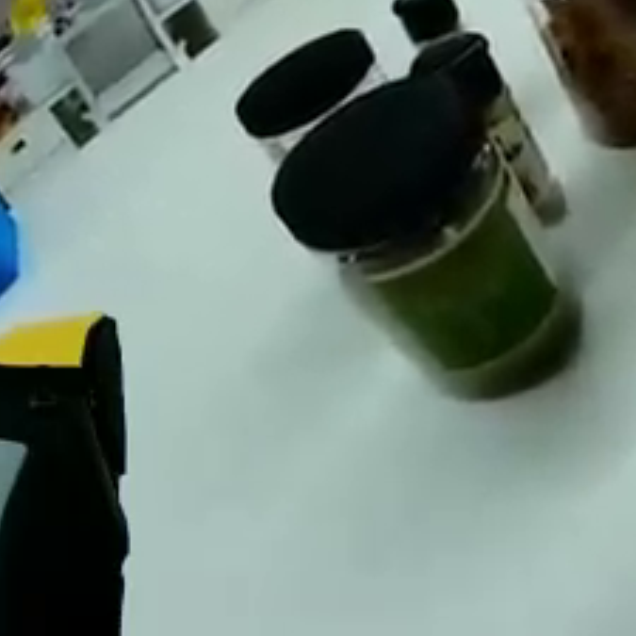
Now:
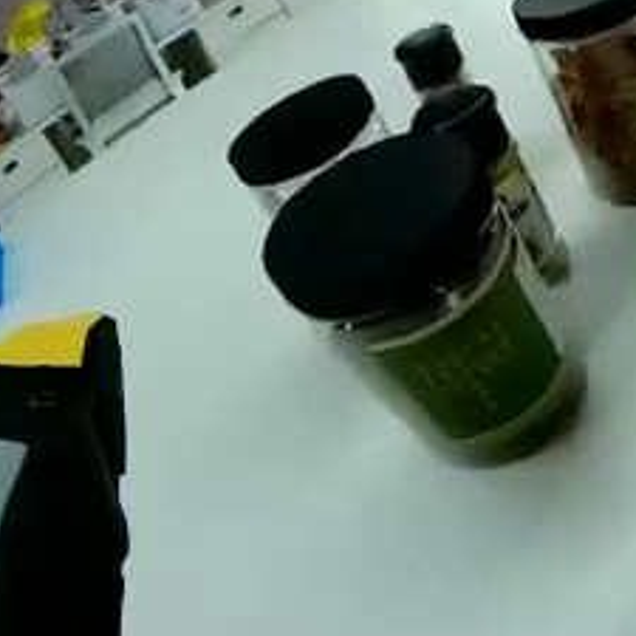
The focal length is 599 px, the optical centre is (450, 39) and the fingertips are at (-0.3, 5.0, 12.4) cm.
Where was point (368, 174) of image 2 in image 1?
[368, 118]
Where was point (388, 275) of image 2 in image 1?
[388, 211]
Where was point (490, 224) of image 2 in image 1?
[481, 160]
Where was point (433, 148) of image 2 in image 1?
[430, 92]
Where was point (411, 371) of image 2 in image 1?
[410, 302]
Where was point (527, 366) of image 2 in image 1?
[522, 299]
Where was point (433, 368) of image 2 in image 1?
[432, 300]
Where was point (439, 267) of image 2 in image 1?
[436, 202]
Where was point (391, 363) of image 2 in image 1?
[391, 294]
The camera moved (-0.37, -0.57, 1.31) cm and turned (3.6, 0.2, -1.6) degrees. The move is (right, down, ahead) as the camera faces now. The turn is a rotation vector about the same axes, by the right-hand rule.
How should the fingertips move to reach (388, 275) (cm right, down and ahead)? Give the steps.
Match in image 1: (388, 211)
Lens distortion: too large to triangulate
Depth by eye ≈ 16.3 cm
Right of the camera ≈ -1.8 cm
Down from the camera ≈ 6.8 cm
Offset = (right, down, depth) - fingertips = (-1.8, 6.8, 16.3) - (-0.3, 5.0, 12.4) = (-1.5, 1.8, 3.9) cm
Would closing now pinch that exact spot? no
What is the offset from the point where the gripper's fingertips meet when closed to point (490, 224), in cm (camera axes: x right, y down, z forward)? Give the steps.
Match in image 1: (481, 160)
Lens distortion: too large to triangulate
Depth by eye ≈ 18.7 cm
Right of the camera ≈ 1.3 cm
Down from the camera ≈ 6.0 cm
Offset = (right, down, depth) - fingertips = (1.3, 6.0, 18.7) - (-0.3, 5.0, 12.4) = (1.6, 1.0, 6.3) cm
Would closing now pinch that exact spot? no
